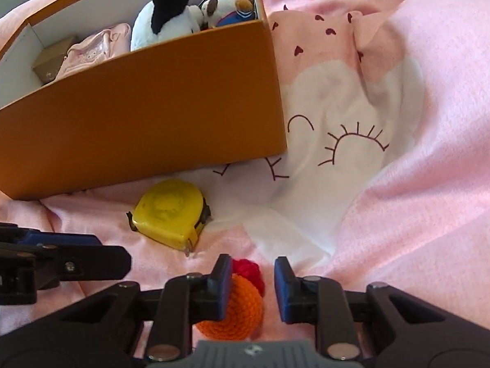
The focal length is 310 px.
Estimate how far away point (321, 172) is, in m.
0.22
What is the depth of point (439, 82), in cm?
15.1
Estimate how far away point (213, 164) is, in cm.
23.8
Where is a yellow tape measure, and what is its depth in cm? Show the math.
Pixel: (169, 212)
Opposite edges: (156, 241), (186, 181)
Span in pixels = √((186 - 156)² + (241 - 181)²) = 67 px
Actual span ≈ 5.1 cm
Depth = focal length × actual span / span in pixels = 310 × 5.1 / 67 = 23.6 cm
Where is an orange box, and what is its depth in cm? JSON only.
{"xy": [136, 112], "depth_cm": 17.8}
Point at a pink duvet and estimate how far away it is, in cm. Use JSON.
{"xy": [443, 161], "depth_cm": 14.4}
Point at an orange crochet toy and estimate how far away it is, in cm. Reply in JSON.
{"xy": [237, 310], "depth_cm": 12.5}
